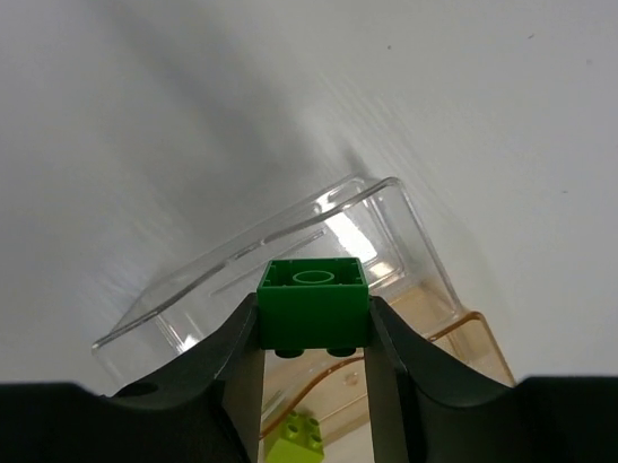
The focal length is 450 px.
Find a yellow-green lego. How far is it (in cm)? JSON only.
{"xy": [294, 447], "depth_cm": 26.2}
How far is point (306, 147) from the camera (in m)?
0.253
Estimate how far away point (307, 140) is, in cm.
25.3
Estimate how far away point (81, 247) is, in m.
0.249
